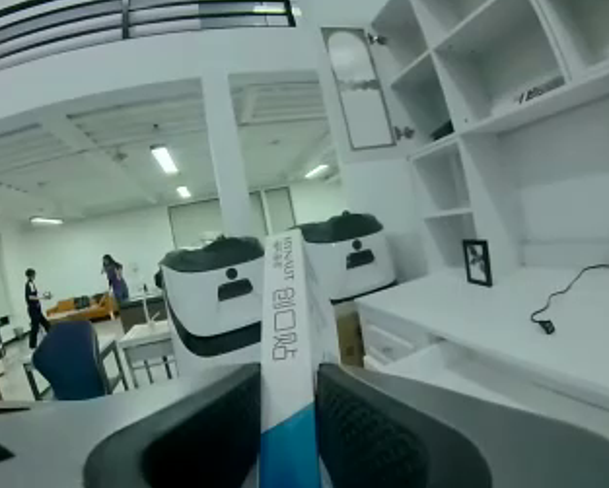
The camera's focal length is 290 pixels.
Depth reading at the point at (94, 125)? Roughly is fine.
2.6 metres
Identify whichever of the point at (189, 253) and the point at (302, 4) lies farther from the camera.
The point at (302, 4)
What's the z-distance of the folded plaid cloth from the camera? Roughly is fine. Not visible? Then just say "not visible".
not visible
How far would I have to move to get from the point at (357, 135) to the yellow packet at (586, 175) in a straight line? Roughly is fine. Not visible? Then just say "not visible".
not visible
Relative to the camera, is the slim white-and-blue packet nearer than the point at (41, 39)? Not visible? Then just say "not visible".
Yep
